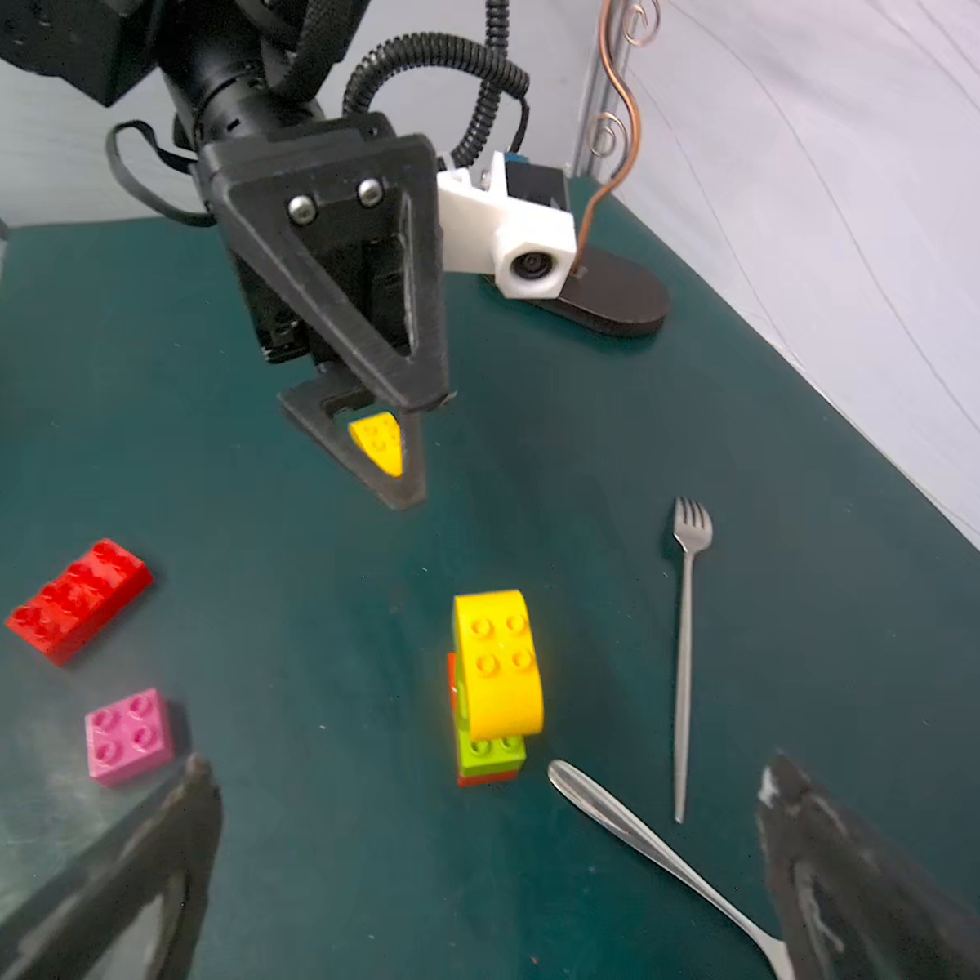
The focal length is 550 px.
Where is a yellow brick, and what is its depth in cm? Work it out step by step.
Pixel: (501, 679)
Opposite edges: (457, 670), (536, 661)
Span in the image = sqrt((536 - 457)^2 + (670 - 661)^2) = 80 px
Real span: about 3.6 cm
Distance from the camera = focal length * real span / span in the image = 550 * 3.6 / 80 = 24.8 cm
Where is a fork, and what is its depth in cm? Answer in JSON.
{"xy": [691, 522], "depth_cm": 42.3}
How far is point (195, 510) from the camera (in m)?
0.39
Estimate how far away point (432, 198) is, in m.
0.17
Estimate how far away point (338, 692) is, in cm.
32.3
